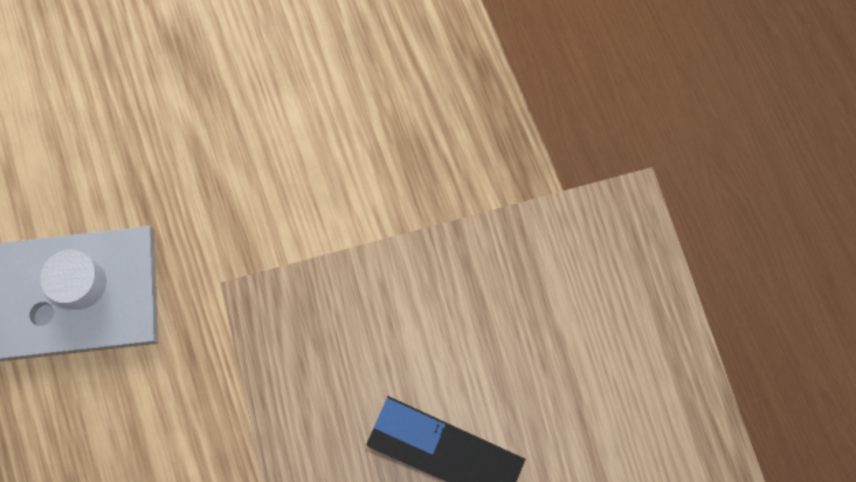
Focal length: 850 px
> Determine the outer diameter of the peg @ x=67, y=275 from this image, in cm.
5
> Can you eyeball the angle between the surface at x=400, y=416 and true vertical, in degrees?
77
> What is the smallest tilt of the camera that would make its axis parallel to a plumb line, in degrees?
18
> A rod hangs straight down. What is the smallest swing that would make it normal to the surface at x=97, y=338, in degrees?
1
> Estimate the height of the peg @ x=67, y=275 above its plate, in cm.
3
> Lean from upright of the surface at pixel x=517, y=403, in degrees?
90
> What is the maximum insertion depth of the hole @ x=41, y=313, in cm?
1
